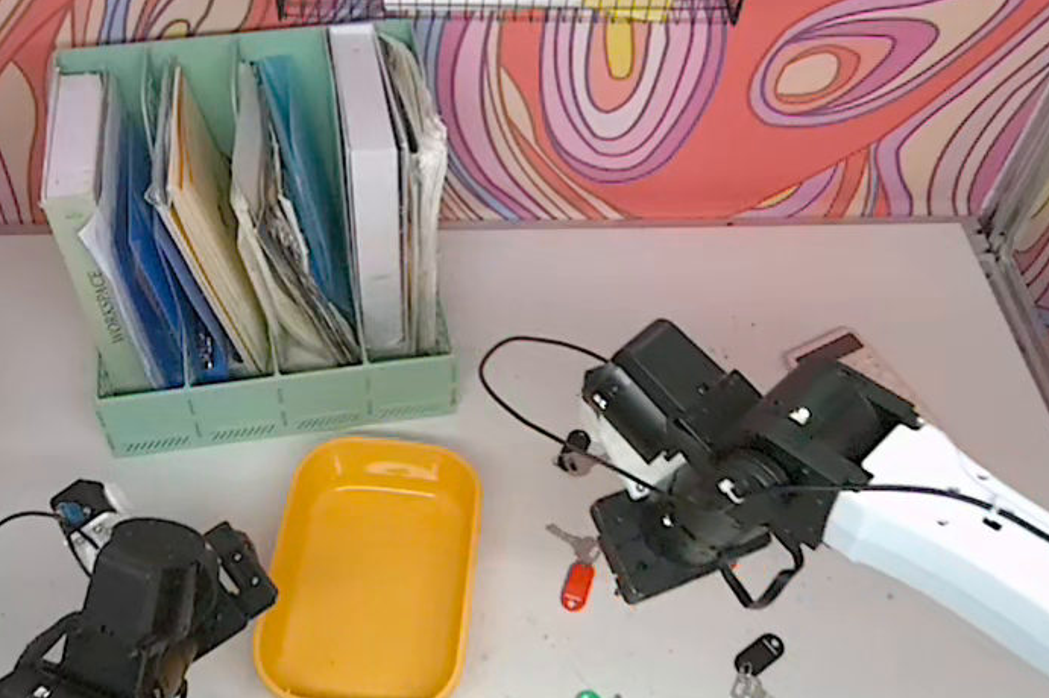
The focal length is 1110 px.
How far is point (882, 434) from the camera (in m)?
0.525
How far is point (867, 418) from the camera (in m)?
0.540
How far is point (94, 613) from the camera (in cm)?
63.8
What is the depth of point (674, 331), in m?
0.617
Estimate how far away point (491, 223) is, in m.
1.266
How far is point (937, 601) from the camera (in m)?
0.513
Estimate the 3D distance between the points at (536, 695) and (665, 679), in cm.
10.7
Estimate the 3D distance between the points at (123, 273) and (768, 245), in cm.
72.0
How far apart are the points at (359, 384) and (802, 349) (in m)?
0.452
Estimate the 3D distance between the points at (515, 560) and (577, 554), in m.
0.055
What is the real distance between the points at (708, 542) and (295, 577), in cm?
44.3
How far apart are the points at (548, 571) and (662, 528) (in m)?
0.331
